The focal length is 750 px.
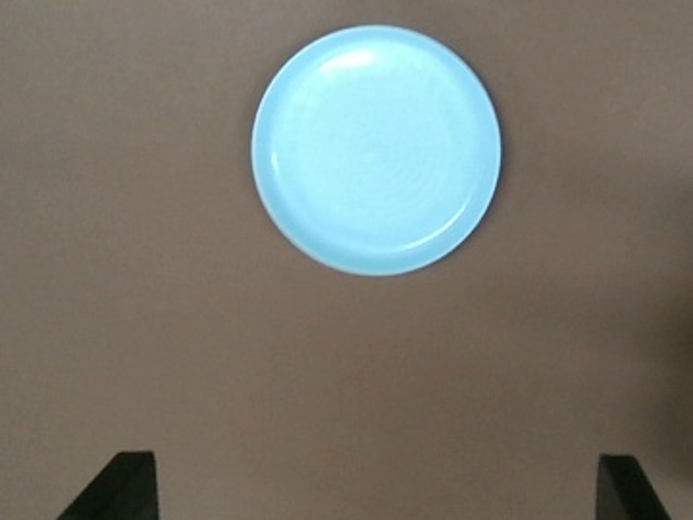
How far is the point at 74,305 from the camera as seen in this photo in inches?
24.96

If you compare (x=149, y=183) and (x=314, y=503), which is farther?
(x=314, y=503)

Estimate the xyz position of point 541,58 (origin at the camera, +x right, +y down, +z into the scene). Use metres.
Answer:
(0.146, -0.150, 0.537)

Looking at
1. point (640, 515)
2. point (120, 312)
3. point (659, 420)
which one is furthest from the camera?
point (120, 312)

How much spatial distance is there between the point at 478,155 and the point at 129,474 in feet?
1.451

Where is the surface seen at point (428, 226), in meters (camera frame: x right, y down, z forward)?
(0.063, -0.026, 0.570)

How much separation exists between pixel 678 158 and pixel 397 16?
0.238 meters

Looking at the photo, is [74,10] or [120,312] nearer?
[74,10]

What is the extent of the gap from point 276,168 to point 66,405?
0.900 feet

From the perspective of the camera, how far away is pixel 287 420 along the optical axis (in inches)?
24.96

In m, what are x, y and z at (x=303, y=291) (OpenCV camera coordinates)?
(-0.033, 0.025, 0.605)

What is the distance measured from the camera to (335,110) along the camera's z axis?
0.560 metres

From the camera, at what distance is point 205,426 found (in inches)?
25.39

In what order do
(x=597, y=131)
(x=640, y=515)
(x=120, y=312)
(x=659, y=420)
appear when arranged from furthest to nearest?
(x=120, y=312) → (x=659, y=420) → (x=597, y=131) → (x=640, y=515)

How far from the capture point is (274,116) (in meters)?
0.562

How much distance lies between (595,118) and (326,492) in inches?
14.87

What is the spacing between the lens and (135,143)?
0.595 m

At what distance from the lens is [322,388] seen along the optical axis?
62.3 centimetres

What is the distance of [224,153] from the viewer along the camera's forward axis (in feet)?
1.926

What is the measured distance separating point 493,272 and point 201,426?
27.6 centimetres

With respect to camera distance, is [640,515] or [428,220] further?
[428,220]

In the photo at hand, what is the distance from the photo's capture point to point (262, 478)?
25.57 inches

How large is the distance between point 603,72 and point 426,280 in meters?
0.209
